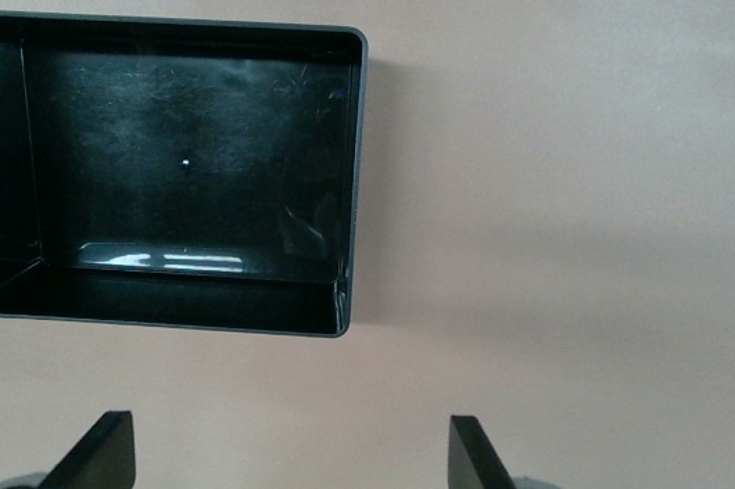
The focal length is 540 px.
[request] move needed by the fingertips to reach the box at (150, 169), gripper frame
[reply] left by 0.161 m / up by 0.080 m / forward by 0.365 m
